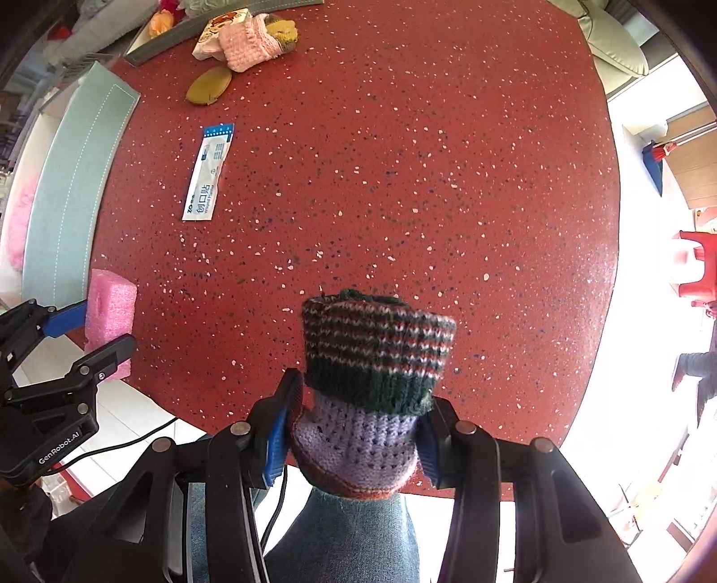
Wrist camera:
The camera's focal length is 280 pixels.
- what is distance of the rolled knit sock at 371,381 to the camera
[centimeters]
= 8.0
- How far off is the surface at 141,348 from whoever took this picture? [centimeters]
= 21.9
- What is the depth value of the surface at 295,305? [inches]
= 8.1
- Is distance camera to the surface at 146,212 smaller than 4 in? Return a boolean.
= false
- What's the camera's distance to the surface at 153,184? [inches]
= 8.0
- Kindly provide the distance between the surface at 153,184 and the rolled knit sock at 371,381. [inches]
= 11.0
